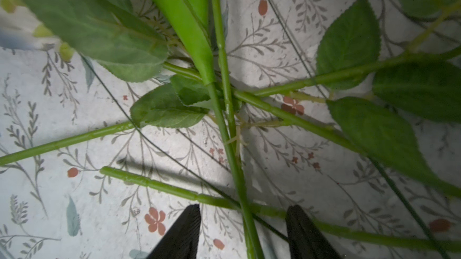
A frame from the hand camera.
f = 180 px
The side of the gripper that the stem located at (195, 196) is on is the left.
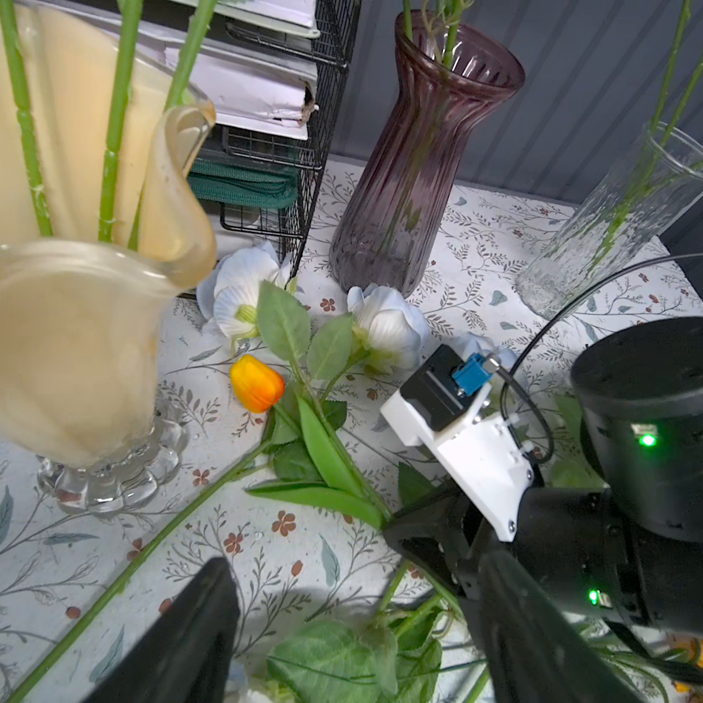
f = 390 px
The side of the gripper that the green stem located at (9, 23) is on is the left.
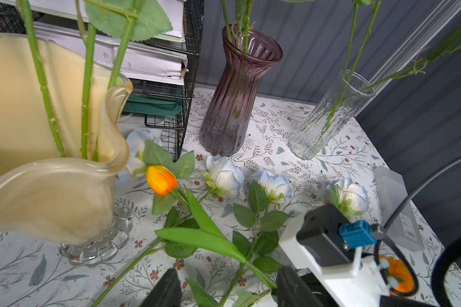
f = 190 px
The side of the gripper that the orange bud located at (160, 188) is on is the left.
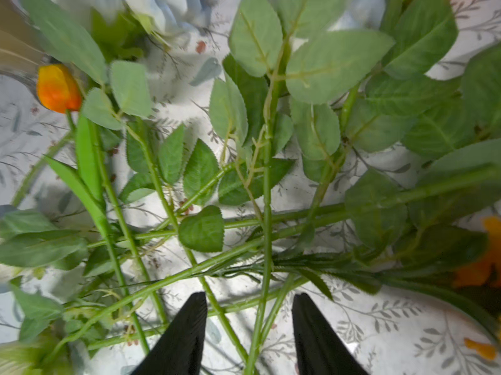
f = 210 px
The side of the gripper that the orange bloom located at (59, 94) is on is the left.
